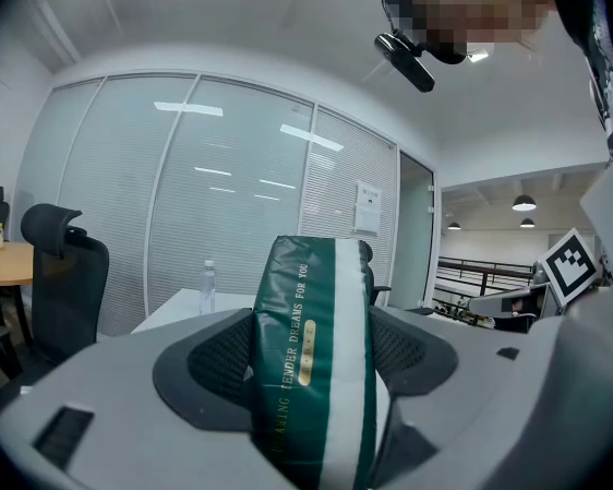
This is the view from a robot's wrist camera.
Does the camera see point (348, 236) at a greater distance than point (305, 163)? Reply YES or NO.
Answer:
YES
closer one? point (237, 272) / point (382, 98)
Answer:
point (237, 272)
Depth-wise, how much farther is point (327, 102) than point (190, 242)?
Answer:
0.29 m
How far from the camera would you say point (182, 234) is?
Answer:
0.98 m
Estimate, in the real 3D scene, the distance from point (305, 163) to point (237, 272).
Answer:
1.01 m
